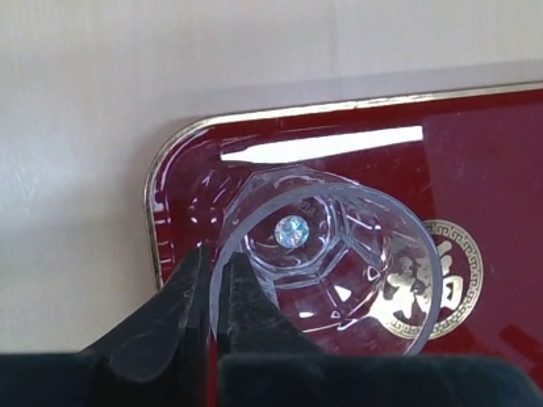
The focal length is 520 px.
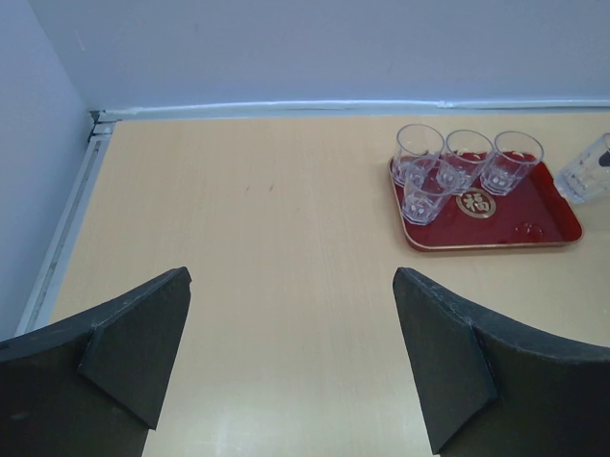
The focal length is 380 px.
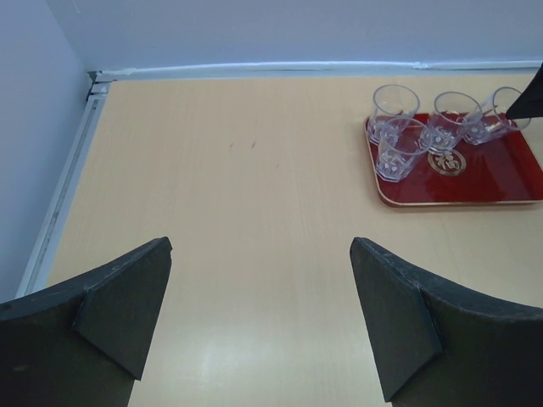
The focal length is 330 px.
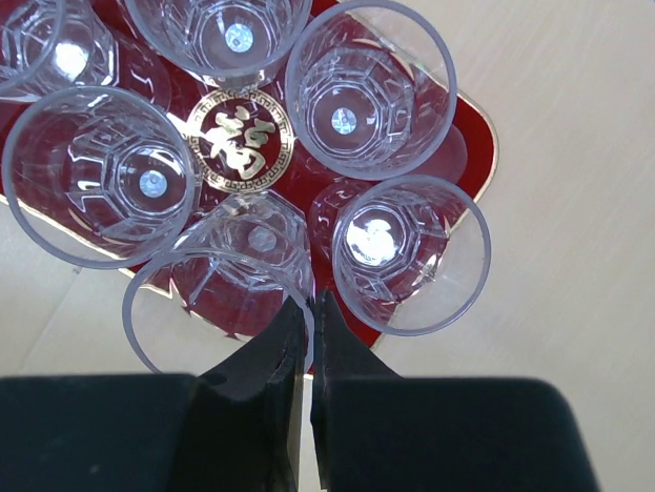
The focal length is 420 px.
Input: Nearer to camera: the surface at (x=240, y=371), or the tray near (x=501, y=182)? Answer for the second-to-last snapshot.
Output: the surface at (x=240, y=371)
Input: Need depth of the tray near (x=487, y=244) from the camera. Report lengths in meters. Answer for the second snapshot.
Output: around 0.476 m
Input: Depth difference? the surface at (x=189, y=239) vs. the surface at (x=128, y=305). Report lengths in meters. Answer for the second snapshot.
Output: around 0.378 m
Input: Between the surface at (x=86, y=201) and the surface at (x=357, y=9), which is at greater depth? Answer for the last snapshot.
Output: the surface at (x=86, y=201)
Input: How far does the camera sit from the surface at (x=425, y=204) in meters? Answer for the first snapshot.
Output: around 0.228 m
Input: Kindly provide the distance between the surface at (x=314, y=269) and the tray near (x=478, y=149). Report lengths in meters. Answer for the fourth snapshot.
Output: around 0.108 m
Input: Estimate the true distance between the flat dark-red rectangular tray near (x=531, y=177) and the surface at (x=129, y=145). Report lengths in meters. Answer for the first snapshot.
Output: around 0.180 m
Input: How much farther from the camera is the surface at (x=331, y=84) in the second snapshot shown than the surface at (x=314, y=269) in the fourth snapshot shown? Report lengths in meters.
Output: 0.408 m
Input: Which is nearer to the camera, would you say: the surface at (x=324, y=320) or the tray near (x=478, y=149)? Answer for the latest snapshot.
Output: the surface at (x=324, y=320)
